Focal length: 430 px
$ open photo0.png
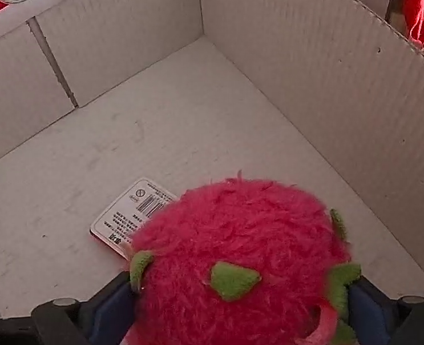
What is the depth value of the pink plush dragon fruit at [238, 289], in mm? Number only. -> 118
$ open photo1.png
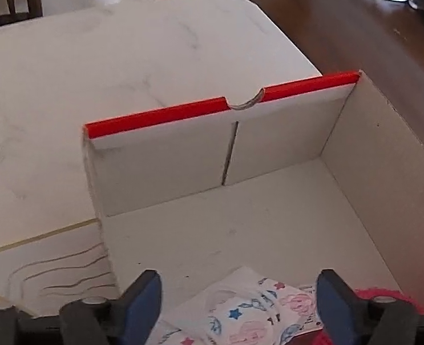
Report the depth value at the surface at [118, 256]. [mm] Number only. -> 315
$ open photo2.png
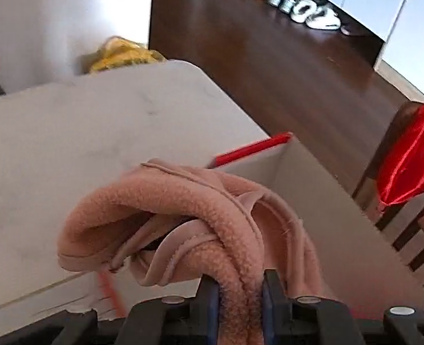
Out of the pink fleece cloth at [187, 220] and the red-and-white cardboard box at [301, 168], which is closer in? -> pink fleece cloth
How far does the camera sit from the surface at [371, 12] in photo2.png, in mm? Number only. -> 2011
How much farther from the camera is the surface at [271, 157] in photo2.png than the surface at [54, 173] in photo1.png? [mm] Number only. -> 58
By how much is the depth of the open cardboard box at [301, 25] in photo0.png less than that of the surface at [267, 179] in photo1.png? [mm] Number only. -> 184
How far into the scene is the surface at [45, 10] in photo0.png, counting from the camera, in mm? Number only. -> 203
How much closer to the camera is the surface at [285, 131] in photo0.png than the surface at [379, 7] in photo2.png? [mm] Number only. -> 1701
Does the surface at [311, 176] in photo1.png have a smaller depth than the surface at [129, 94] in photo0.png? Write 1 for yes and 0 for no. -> 0
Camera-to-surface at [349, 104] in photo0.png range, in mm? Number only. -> 186
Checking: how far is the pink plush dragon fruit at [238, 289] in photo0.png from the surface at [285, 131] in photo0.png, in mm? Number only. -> 146
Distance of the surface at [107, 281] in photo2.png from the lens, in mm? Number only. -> 387
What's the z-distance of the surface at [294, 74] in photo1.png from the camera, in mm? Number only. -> 461
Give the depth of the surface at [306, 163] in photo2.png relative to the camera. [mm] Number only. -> 402
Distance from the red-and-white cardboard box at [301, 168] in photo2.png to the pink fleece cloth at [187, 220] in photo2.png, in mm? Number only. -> 285
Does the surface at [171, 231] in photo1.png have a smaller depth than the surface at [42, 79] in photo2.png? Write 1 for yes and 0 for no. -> 1
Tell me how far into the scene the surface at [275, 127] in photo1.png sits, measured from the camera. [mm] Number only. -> 317
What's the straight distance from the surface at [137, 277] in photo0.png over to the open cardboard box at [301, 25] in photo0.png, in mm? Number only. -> 130
